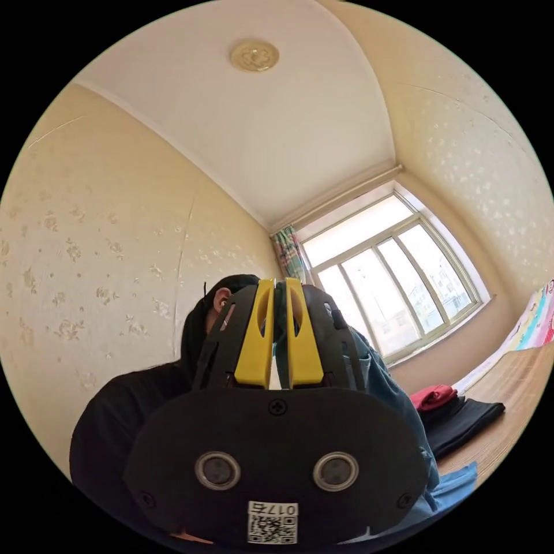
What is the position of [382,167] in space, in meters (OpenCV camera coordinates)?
(1.609, -1.773, 1.723)

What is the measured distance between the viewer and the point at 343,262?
82.69 inches

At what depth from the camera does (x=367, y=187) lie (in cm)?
187.3

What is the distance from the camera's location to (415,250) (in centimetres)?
158.0

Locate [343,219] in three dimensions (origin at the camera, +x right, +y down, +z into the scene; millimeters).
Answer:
(1046, -1003, 2244)

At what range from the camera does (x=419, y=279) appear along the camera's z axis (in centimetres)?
146.9

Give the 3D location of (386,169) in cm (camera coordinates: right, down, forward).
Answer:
(168.2, -174.1, 171.2)

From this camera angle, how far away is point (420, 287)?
1.435 meters

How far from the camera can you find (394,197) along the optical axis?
1905 mm

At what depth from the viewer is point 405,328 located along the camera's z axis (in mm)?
1400

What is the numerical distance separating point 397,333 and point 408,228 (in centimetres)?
141.6

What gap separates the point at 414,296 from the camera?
144.7cm

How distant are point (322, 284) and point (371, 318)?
31.67 inches

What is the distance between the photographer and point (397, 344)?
54.61 inches

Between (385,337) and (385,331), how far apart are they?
0.237 feet
